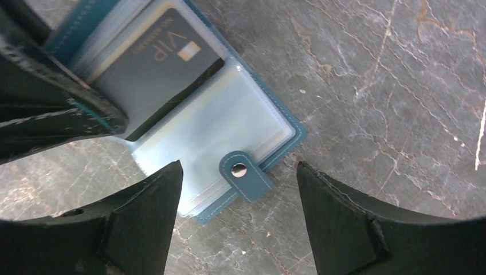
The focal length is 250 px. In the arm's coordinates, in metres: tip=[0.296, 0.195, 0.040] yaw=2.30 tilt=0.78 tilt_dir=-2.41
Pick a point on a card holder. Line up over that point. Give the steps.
Card holder: pixel (228, 123)
Going straight down, the gripper lands at: (239, 163)
Offset right in the image ≈ -0.007 m
Offset up in the image ≈ 0.025 m
Image right, in the arm's axes = (cos(yaw), sin(yaw)) = (cos(2.30), sin(2.30)) = (-0.666, 0.746)
Image up, in the arm's axes = (-sin(yaw), cos(yaw)) = (-0.746, -0.666)
Move = offset right × image right + offset up × image up = -0.007 × (-0.666, 0.746) + 0.025 × (-0.746, -0.666) = (-0.014, -0.022) m
Goal = tip + move = (0.296, 0.195) + (-0.014, -0.022) = (0.282, 0.173) m
Length of the move = √((-0.014)² + (-0.022)²) = 0.026 m
Lined up before moving (within 0.02 m)? 0.026 ≥ 0.02, so no
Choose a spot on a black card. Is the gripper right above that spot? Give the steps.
Black card: pixel (169, 60)
Going straight down, the gripper lands at: (239, 163)
Offset right in the image ≈ -0.037 m
Offset up in the image ≈ 0.061 m
Image right, in the arm's axes = (cos(yaw), sin(yaw)) = (cos(2.30), sin(2.30)) = (-0.666, 0.746)
Image up, in the arm's axes = (-sin(yaw), cos(yaw)) = (-0.746, -0.666)
Move = offset right × image right + offset up × image up = -0.037 × (-0.666, 0.746) + 0.061 × (-0.746, -0.666) = (-0.021, -0.068) m
Goal = tip + move = (0.296, 0.195) + (-0.021, -0.068) = (0.275, 0.127) m
Length of the move = √((-0.021)² + (-0.068)²) = 0.071 m
Lined up (within 0.02 m)? 0.071 ≥ 0.02, so no
